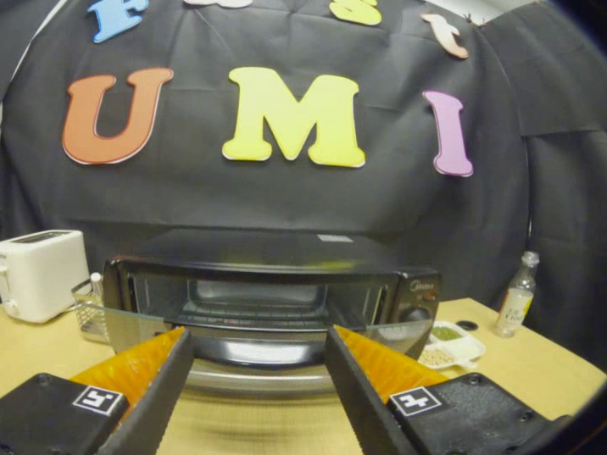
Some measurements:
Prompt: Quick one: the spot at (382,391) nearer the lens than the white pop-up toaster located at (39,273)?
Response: yes

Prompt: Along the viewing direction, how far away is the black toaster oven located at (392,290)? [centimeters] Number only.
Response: 25.0

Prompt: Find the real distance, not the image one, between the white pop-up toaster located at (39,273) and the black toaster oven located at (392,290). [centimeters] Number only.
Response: 52.2

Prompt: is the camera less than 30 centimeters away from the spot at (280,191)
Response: no

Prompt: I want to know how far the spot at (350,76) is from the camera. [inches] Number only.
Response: 25.8

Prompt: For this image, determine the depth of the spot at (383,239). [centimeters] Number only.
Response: 67.4

